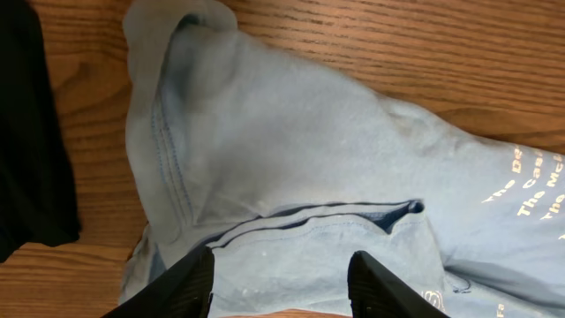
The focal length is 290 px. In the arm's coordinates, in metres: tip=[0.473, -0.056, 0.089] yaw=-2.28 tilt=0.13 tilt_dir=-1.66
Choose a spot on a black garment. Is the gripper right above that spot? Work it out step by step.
Black garment: at (38, 198)
Spot straight below the gripper: (268, 170)
Offset right in the picture ≈ -0.126 m
Offset up in the picture ≈ -0.012 m
Picture right, in the arm's axes = (cos(yaw), sin(yaw)) = (cos(-2.28), sin(-2.28)) = (-0.651, -0.759)
Picture up, in the arm's axes = (-sin(yaw), cos(yaw)) = (0.759, -0.651)
Move = offset right × picture right + offset up × picture up = -0.126 × (-0.651, -0.759) + (-0.012) × (0.759, -0.651) = (0.073, 0.103) m
Goal = tip + move = (0.473, -0.056) + (0.073, 0.103) = (0.546, 0.047) m
Distance to move = √(0.073² + 0.103²) = 0.126 m
Lined up (within 0.02 m)? 0.126 ≥ 0.02, so no
